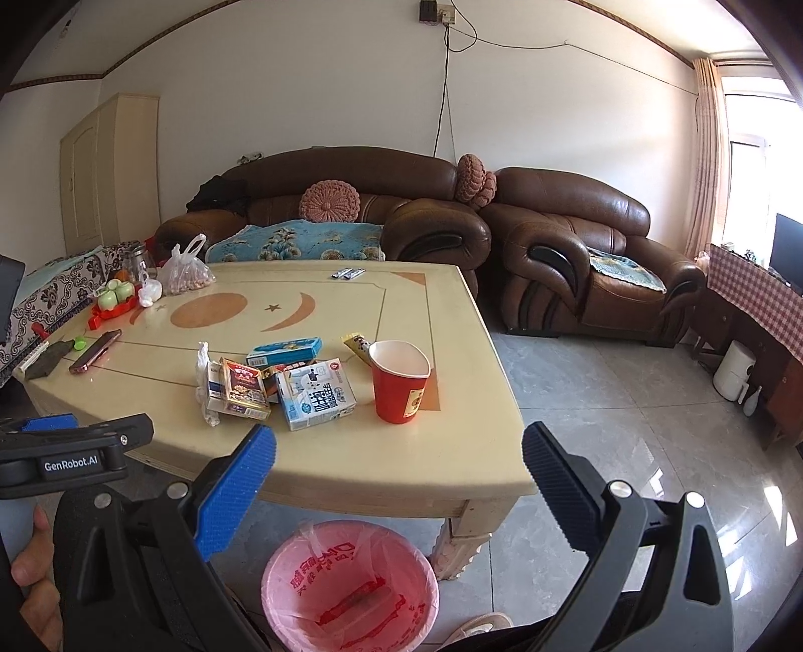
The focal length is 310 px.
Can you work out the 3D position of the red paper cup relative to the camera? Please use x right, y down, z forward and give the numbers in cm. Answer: (0.3, 3.1, 36.2)
